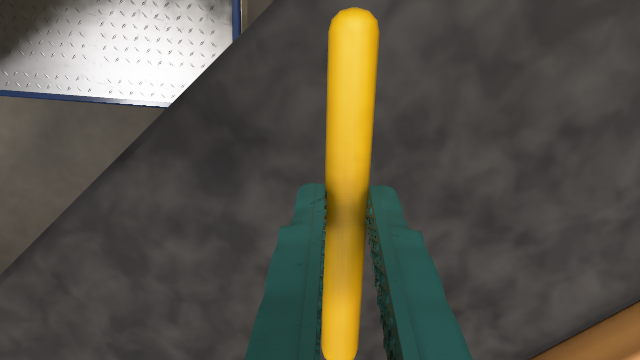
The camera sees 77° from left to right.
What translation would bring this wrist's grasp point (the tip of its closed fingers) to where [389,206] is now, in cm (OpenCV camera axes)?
(1.4, 0.0, -2.3)

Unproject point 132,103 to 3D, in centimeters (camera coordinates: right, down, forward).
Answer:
(-50.7, -20.7, 108.1)

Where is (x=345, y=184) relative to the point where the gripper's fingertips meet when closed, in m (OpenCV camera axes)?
(-0.001, -0.008, -0.013)

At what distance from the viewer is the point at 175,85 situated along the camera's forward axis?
105.8cm

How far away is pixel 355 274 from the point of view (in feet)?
0.56

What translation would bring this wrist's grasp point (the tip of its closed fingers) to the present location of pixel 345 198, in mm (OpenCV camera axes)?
(-1, -2, -11)

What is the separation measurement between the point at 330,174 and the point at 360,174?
1.2 cm

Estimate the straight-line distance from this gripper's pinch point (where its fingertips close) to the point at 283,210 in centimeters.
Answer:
25.0

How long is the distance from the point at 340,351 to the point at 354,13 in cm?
14.5

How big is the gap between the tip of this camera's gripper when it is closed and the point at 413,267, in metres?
0.06

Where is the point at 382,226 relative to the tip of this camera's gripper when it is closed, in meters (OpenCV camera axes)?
(0.010, 0.006, -0.036)

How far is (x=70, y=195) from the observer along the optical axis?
137.4 cm

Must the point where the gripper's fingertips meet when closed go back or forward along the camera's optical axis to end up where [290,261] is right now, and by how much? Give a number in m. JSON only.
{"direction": "back", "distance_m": 0.057}

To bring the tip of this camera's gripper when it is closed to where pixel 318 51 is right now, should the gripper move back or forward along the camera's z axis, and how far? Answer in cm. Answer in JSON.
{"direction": "forward", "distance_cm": 18.4}

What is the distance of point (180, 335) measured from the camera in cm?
48.1

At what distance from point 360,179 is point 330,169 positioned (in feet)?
0.04

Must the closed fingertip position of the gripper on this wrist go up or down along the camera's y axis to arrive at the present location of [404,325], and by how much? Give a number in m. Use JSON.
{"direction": "down", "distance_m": 0.023}

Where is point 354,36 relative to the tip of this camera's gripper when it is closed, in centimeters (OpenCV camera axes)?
(0.1, -5.8, -3.4)

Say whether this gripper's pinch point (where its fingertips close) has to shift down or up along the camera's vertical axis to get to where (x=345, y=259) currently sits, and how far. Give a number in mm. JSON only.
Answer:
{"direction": "down", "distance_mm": 24}

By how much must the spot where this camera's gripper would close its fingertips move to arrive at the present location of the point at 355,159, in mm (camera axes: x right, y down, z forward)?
(2, -17, -17)
